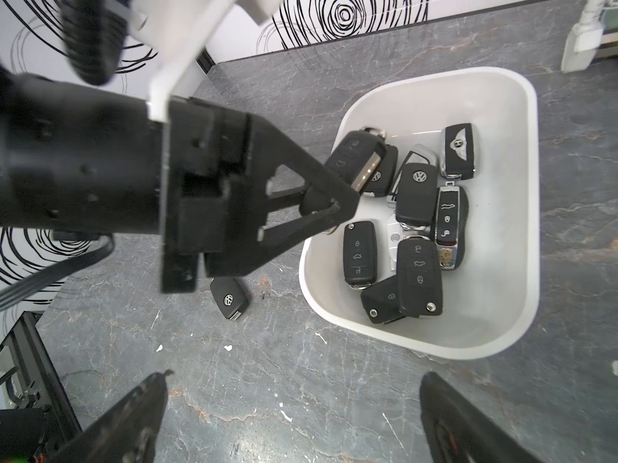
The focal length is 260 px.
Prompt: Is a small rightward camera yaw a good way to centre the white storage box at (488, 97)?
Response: yes

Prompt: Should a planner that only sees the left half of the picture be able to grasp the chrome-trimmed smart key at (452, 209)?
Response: no

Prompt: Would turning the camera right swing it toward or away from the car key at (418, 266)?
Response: toward

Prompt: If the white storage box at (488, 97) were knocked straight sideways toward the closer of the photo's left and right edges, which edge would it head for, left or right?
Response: right

